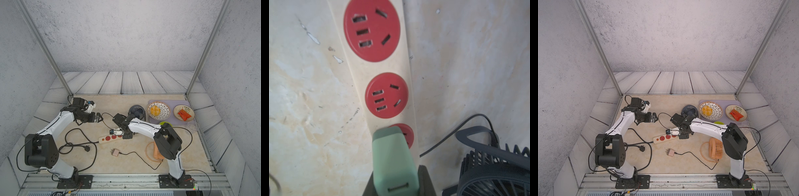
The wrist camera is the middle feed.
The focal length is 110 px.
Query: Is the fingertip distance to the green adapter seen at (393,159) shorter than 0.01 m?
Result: Nope.
